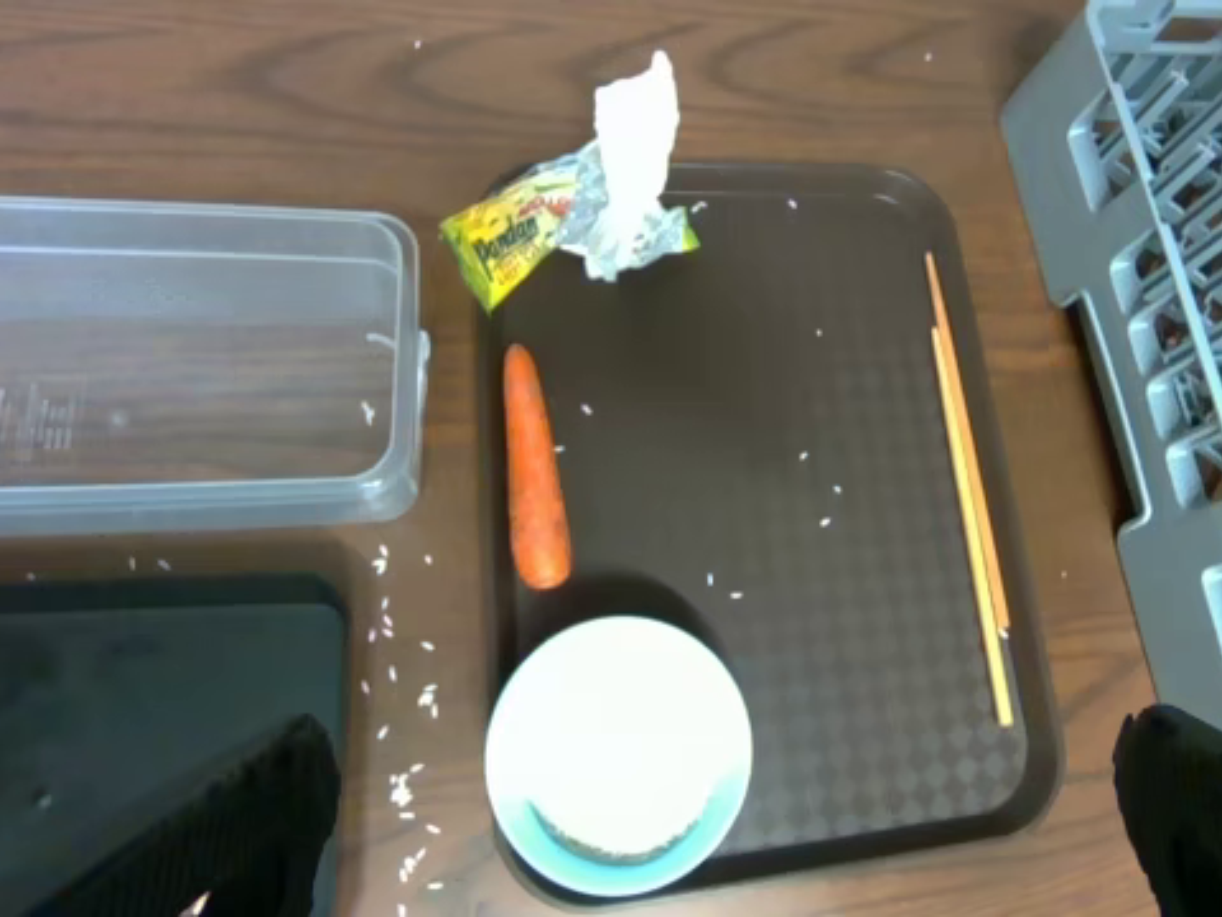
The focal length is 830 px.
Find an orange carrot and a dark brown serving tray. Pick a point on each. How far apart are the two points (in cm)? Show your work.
Orange carrot: pixel (538, 531), depth: about 41.2 cm
Dark brown serving tray: pixel (742, 360), depth: about 49.2 cm
Offset across the image: about 13.9 cm
Depth offset = 49.2 - 41.2 = 8.0 cm
Distance = sqrt(offset across the image^2 + depth offset^2) = sqrt(13.9^2 + 8.0^2) = 16.0 cm
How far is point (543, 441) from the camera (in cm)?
43.5
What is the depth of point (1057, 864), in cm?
44.3
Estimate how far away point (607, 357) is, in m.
0.48
